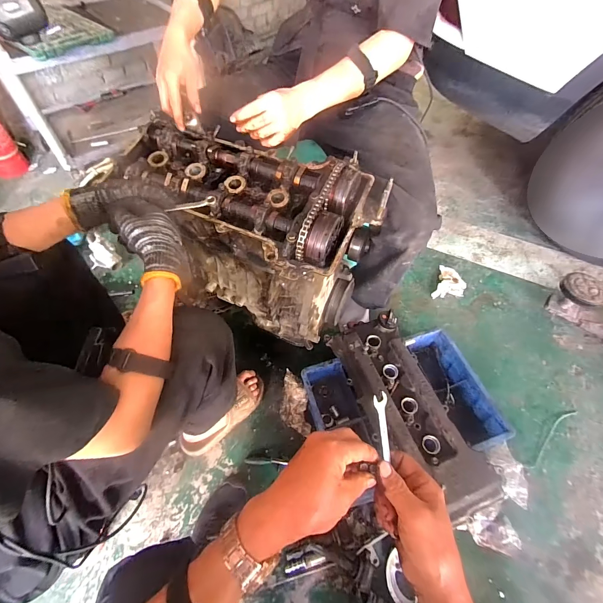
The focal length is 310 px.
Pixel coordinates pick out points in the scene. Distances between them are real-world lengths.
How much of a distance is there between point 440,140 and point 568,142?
0.631 metres

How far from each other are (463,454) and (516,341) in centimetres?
52.7

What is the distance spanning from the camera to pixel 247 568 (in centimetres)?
26.5

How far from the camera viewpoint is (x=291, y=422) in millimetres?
841

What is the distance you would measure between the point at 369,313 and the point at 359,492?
2.306 ft

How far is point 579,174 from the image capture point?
109.5 centimetres

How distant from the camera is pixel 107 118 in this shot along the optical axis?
1.417 m

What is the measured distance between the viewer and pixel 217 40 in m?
1.655

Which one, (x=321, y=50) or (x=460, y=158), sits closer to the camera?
(x=321, y=50)

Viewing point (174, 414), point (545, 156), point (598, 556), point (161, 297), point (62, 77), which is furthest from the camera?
point (62, 77)

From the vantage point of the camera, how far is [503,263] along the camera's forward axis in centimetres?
118.3

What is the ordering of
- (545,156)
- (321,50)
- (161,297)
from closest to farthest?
(161,297) → (321,50) → (545,156)

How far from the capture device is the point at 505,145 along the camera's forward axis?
1.314m

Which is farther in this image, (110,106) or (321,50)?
(110,106)

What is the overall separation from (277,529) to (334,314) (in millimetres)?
542

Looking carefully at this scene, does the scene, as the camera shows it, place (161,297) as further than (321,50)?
No

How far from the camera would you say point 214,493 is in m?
0.745

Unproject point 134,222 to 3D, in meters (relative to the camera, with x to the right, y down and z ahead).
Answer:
(-0.227, -0.107, 0.426)

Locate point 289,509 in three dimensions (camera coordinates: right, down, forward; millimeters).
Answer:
(-10, 183, 275)

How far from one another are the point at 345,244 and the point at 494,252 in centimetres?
98.9

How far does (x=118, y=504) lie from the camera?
52.1cm

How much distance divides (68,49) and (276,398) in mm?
1289

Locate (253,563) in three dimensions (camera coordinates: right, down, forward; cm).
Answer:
(-4.1, 22.3, 26.6)
